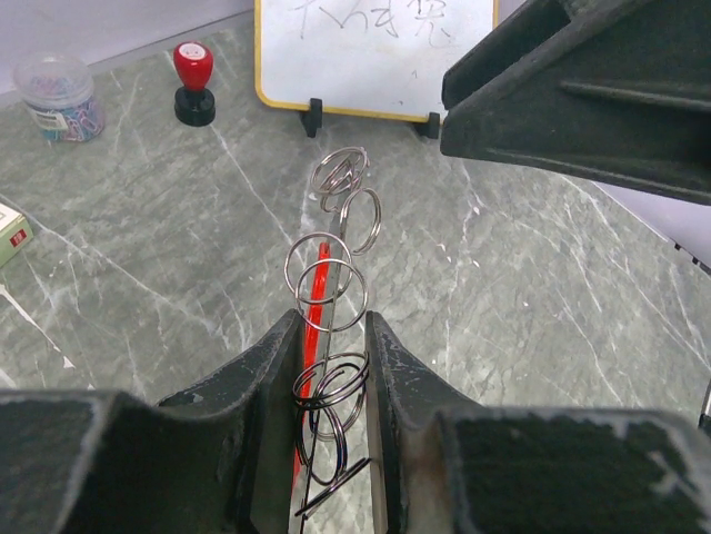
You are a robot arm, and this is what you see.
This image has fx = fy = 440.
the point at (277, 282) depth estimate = 0.39m
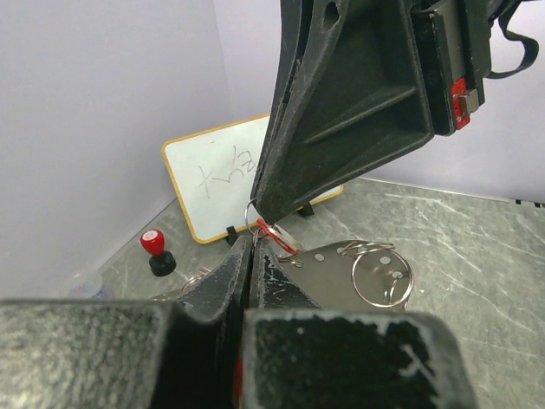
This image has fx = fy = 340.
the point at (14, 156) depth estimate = 0.45m
